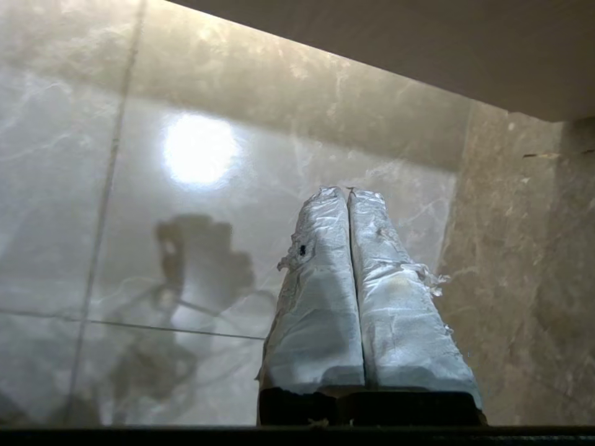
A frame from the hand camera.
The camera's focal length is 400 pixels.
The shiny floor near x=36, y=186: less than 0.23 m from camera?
Nope.

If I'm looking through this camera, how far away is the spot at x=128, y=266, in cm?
60.5

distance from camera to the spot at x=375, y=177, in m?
0.692

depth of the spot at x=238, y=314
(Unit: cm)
65.0

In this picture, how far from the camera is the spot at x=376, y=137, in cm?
68.9

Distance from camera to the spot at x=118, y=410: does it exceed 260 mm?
Yep.

